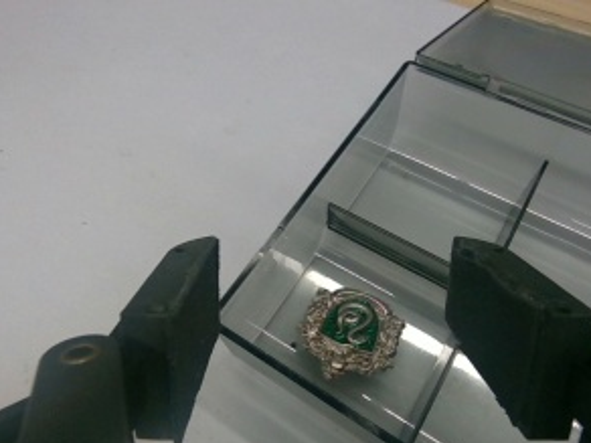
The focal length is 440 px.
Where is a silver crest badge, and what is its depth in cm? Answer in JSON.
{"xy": [351, 326], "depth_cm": 15.2}
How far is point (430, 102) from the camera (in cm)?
17.6
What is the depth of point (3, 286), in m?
0.18
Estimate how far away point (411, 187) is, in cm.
18.9
